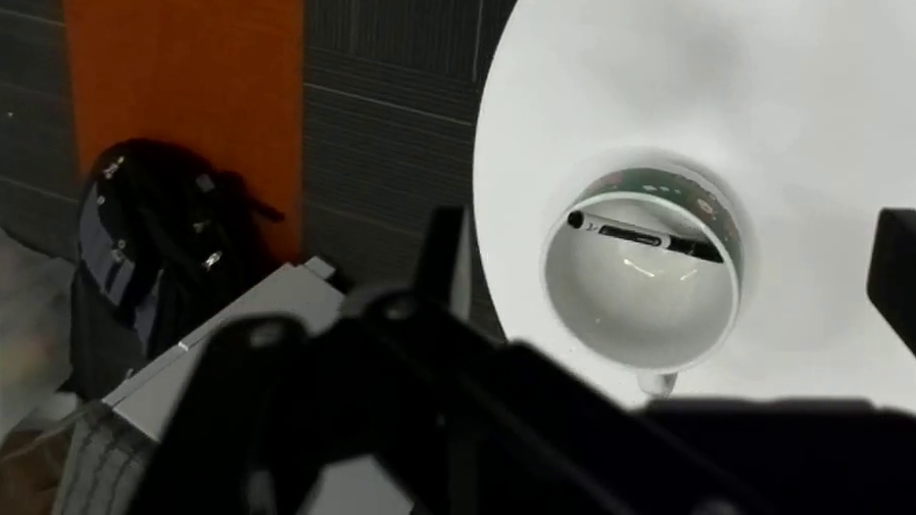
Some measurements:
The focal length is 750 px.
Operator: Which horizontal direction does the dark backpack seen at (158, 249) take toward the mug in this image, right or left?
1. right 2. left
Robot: 1
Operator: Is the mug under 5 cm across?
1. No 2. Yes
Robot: 1
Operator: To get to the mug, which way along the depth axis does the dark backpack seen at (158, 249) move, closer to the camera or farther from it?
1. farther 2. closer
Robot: 2
